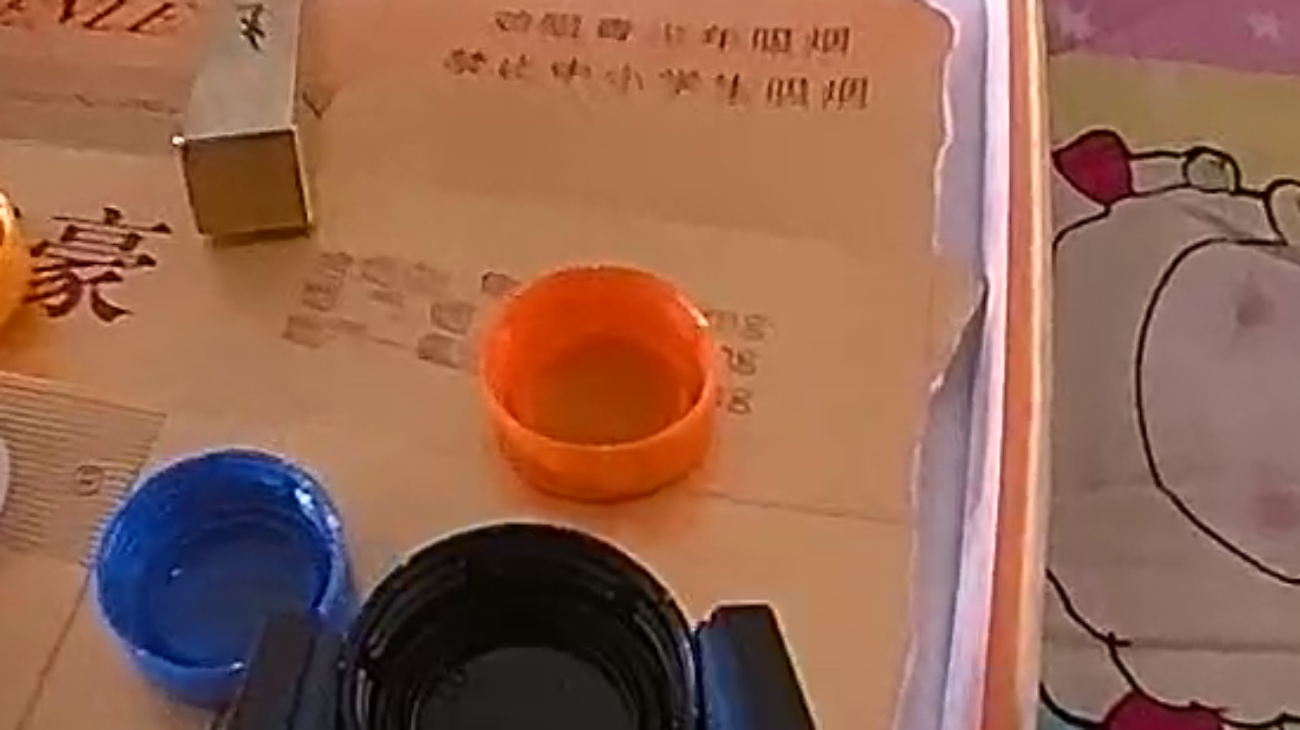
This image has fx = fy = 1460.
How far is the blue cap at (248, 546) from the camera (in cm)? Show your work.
Real span ≈ 3.2 cm
Endpoints: (114, 638), (327, 494)
Span in the image = √((327 − 114)² + (638 − 494)²) = 257 px
Distance from the camera = focal length × real span / span in the image = 1460 × 3.2 / 257 = 18.2 cm
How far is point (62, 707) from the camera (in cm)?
16.9
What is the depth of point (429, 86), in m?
0.25
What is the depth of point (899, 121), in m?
0.23
